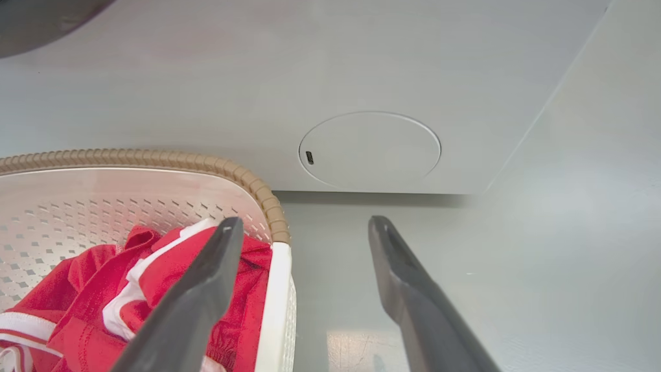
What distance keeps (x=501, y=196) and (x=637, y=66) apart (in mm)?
269

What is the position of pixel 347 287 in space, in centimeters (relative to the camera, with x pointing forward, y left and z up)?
(31.0, -1.7, -10.1)

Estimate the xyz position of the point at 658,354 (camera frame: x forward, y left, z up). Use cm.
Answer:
(24.2, -26.7, -13.6)

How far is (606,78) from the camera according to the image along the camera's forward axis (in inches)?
15.94

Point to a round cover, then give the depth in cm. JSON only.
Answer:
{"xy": [369, 150], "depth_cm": 29.0}

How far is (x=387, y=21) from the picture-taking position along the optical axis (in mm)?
193

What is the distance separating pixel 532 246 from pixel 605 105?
211 millimetres

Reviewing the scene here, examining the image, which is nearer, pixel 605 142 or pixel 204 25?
pixel 204 25

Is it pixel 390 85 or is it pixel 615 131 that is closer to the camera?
pixel 390 85

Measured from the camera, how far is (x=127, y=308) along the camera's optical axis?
21.7cm

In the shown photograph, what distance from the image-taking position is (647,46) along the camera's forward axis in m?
0.427

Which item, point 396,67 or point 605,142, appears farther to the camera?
point 605,142

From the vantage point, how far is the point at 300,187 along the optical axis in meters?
0.340

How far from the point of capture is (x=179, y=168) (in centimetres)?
23.8

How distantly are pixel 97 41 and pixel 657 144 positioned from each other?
52.0 centimetres

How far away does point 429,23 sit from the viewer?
0.193 metres

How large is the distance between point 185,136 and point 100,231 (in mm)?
133

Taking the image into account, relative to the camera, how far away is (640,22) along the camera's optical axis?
1.486 feet
